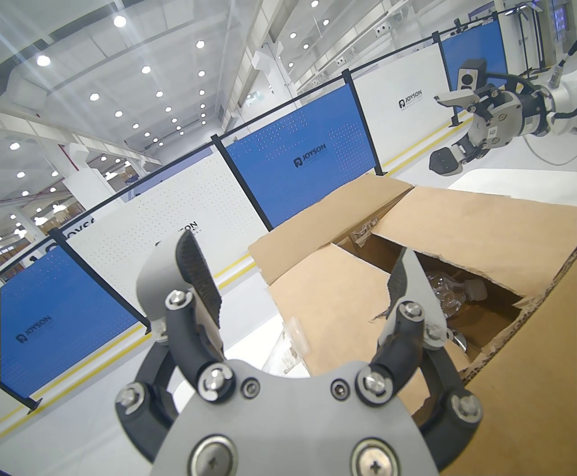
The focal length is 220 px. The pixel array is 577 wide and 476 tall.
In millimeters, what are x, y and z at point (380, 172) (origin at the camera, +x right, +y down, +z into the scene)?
(1039, -788, 2553)

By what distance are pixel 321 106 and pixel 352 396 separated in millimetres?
2459

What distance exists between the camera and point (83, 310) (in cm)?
168.2

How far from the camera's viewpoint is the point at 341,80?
2.136 m

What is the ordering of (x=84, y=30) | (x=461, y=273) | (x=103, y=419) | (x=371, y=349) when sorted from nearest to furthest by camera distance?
(x=371, y=349) → (x=461, y=273) → (x=103, y=419) → (x=84, y=30)

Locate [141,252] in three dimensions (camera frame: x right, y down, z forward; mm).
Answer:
(-1308, 122, 1807)

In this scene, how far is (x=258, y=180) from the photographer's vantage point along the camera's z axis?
2099mm

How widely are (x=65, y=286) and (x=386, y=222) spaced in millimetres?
2365

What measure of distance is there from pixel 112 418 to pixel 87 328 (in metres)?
0.866

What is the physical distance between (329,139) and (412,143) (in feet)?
3.869

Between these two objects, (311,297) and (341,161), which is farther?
(341,161)

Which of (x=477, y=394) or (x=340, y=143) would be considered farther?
(x=340, y=143)

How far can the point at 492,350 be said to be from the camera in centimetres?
13.6

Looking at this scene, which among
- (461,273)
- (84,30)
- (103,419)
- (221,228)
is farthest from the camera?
(84,30)

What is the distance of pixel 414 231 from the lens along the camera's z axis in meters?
0.299

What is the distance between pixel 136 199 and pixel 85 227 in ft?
1.429

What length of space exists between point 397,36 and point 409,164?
475.8 cm

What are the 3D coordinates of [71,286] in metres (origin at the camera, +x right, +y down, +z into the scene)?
(-1.778, 0.380, 1.612)

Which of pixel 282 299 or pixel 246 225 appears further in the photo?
pixel 246 225

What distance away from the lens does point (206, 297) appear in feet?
0.327

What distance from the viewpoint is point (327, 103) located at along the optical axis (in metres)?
2.110

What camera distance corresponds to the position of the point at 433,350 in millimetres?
79

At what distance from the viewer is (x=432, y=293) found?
0.095 metres
